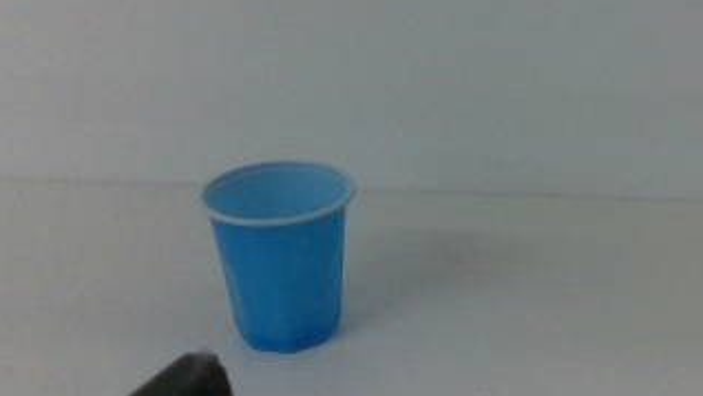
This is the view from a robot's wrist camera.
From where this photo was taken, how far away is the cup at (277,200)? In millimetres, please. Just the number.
509
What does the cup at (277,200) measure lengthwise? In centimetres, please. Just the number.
9.4
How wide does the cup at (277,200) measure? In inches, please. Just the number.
2.2
